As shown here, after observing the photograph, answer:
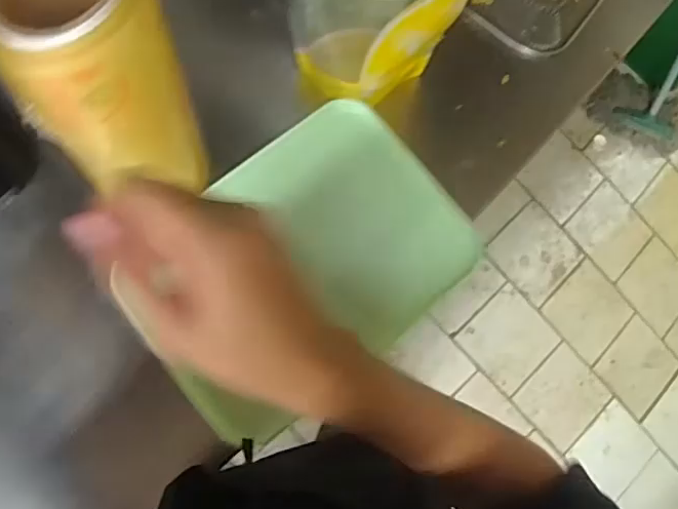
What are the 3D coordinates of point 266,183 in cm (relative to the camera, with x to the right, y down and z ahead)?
(-6.9, -6.7, 59.4)

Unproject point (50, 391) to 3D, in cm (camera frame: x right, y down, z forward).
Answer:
(-30.2, 14.8, 60.5)

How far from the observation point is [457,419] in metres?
0.320

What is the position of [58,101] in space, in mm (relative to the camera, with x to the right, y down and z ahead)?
(-172, -91, 350)

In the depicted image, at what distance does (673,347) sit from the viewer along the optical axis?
58.17 inches

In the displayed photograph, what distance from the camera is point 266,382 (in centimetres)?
25.6

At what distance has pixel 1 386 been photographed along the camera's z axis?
591mm

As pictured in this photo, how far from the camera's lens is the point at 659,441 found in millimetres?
1453

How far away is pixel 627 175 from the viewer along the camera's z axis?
5.100 ft

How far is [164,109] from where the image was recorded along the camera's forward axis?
455 millimetres

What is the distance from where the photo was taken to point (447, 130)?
0.650 meters

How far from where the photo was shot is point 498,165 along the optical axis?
63.8cm
